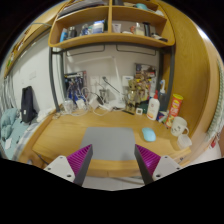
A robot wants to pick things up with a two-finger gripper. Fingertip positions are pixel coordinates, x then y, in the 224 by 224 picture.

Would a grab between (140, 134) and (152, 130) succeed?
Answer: Yes

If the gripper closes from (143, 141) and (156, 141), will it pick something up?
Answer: No

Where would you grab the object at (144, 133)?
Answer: [[142, 137], [155, 137]]

